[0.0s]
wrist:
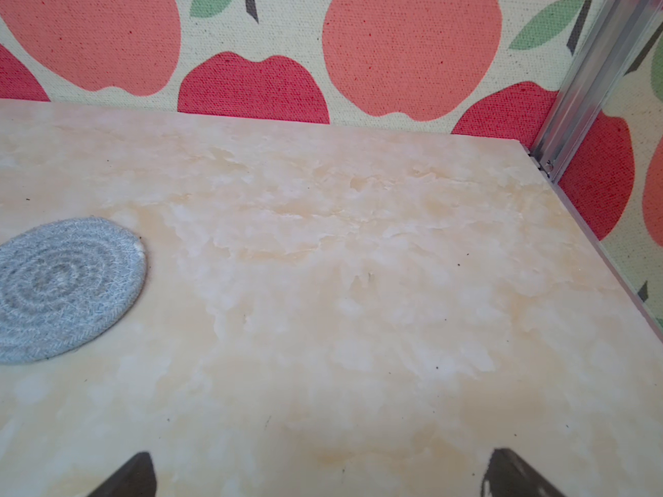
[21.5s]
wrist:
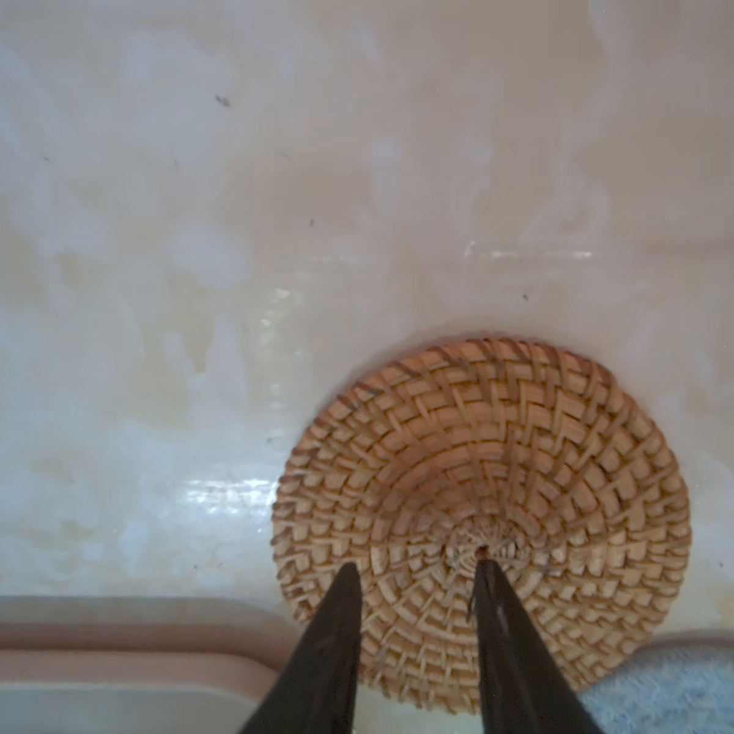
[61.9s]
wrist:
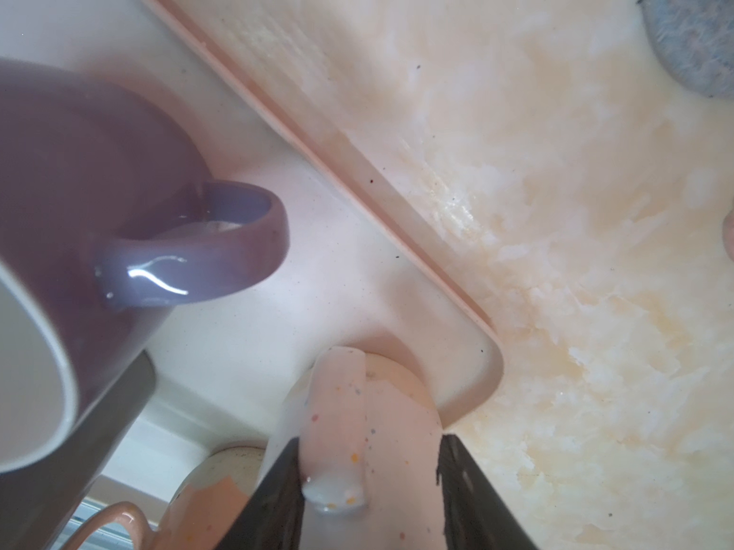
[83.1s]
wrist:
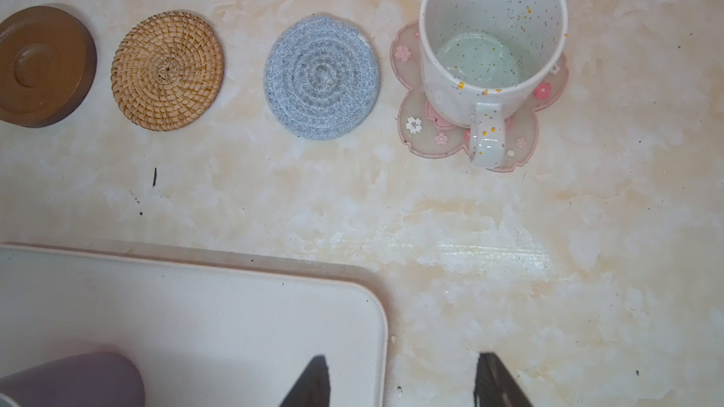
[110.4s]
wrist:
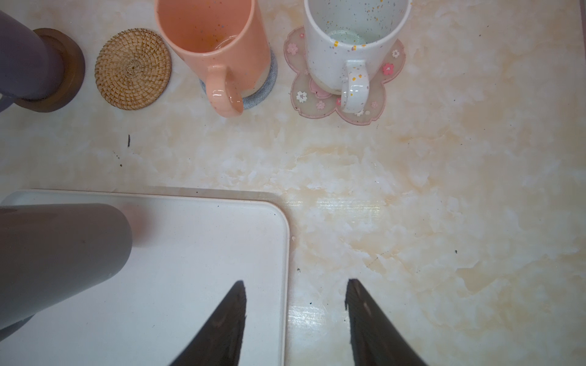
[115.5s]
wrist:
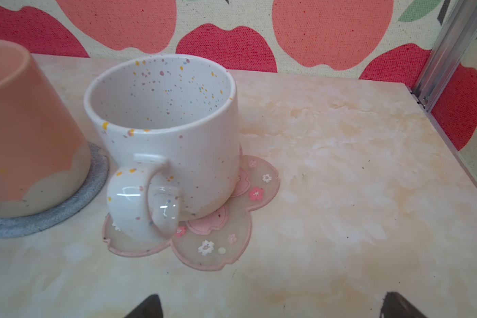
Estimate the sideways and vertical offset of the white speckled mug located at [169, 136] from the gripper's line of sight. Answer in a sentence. Shift 0.053 metres to the left and 0.051 metres up.
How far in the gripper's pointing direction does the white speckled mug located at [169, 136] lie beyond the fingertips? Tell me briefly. Roughly 0.055 metres ahead of the tips.
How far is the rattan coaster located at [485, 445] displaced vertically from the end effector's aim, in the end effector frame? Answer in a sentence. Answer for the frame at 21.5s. Nudge it 0.022 metres up.
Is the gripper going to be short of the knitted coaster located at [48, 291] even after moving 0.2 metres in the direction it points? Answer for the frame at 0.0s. No.
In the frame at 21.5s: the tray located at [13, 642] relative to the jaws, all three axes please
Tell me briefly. 0.122 metres to the left, 0.044 metres down and 0.014 metres forward.
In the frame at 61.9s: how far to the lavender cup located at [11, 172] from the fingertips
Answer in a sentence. I estimate 0.101 metres.
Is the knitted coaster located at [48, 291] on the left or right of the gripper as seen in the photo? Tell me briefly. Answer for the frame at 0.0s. Looks like left.
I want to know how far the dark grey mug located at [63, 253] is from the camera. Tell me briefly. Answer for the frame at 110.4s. 0.152 metres from the camera.
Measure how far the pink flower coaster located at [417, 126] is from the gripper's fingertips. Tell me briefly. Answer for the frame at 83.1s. Estimated at 0.230 metres.
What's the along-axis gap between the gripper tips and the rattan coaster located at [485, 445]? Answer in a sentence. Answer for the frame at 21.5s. That'd be 0.019 metres.
